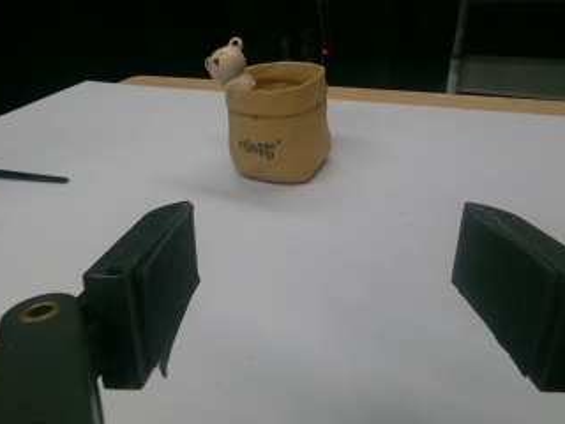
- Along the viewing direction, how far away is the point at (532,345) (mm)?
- approximately 74 mm
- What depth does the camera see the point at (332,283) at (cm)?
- approximately 21.6 cm
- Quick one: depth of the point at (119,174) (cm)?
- approximately 36.4 cm
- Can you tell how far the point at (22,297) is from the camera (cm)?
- approximately 24.2 cm
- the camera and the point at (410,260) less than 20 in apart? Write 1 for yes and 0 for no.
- 1
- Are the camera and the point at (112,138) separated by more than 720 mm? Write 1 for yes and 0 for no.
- 0
